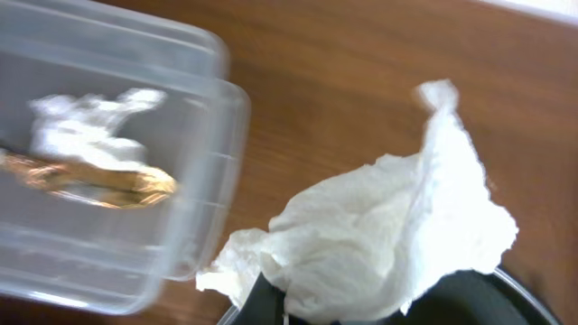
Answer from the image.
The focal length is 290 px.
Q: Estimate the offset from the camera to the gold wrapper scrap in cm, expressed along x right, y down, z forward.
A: (-15.8, 2.3, 25.4)
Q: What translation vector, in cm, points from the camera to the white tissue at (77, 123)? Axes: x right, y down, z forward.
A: (-18.1, -3.4, 24.6)
